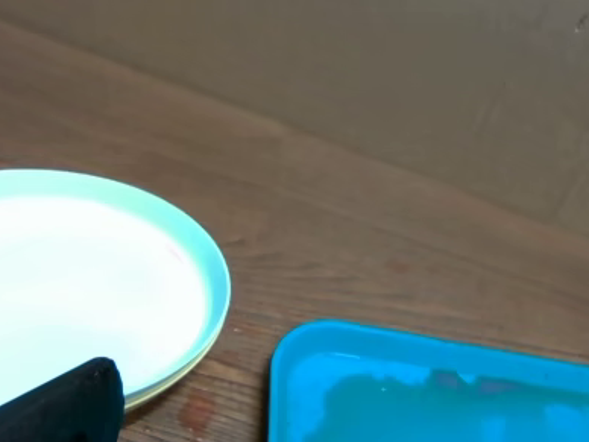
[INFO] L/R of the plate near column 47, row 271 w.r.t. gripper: Left
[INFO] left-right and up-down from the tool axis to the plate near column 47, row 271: Left by 18.5 centimeters and down by 8.6 centimeters
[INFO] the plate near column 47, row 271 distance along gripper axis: 17.2 centimeters
